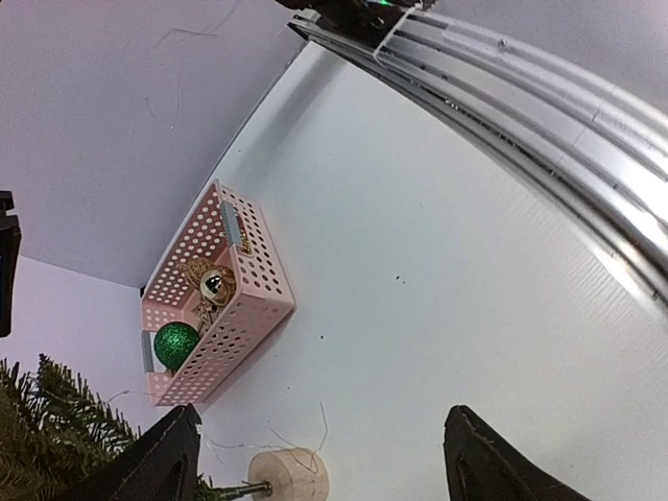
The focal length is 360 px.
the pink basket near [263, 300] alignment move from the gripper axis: Left: 6 cm, then down: 12 cm.
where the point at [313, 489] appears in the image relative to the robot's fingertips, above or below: Below.
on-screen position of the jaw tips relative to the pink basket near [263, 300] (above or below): Below.
